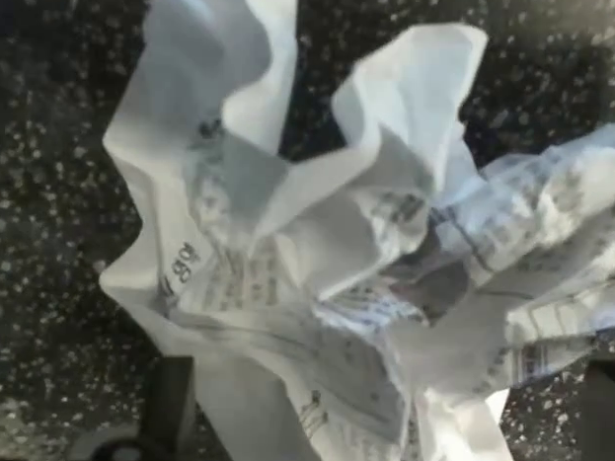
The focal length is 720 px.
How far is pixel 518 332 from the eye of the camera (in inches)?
5.98

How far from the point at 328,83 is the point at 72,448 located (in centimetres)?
12.5

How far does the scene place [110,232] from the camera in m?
0.171

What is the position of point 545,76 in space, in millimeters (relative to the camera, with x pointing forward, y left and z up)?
(166, -52, 33)

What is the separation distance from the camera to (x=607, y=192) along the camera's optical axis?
138 mm

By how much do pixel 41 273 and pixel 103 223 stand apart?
21 mm

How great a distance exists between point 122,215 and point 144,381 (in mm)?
50

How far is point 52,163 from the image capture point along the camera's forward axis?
6.38 inches

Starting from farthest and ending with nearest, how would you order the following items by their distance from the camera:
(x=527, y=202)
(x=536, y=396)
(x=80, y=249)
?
(x=536, y=396), (x=80, y=249), (x=527, y=202)

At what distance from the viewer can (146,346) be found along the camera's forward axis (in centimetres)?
18.7

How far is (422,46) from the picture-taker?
12.7 centimetres

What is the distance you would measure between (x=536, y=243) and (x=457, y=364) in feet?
0.108

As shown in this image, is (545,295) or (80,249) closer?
(545,295)

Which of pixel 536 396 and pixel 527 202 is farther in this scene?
pixel 536 396

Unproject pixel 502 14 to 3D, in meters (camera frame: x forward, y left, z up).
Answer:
(0.158, -0.040, 0.045)

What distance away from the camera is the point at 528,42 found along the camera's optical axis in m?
0.162

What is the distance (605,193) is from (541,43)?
0.041m

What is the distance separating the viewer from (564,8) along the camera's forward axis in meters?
0.159

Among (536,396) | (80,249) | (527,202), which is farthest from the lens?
(536,396)

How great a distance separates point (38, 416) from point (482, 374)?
4.75 inches

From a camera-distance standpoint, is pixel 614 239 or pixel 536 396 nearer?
pixel 614 239

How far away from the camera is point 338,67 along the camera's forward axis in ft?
0.523

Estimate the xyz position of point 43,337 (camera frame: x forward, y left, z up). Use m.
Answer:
(0.183, 0.069, -0.028)
